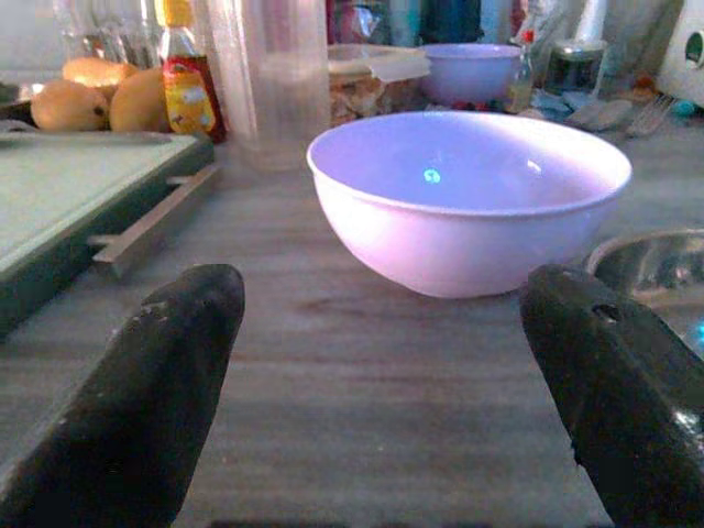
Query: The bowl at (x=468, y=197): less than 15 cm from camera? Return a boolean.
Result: false
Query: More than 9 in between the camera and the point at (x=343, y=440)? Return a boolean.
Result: false
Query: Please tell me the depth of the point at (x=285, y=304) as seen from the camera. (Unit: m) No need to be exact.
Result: Looking through the camera, the point at (x=285, y=304) is about 0.21 m away.
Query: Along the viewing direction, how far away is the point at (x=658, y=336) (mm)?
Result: The point at (x=658, y=336) is at a depth of 65 mm.
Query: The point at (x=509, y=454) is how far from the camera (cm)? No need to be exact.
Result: The point at (x=509, y=454) is at a depth of 14 cm.
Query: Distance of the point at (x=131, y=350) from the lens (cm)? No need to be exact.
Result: From the viewpoint of this photo, the point at (x=131, y=350) is 6 cm away.
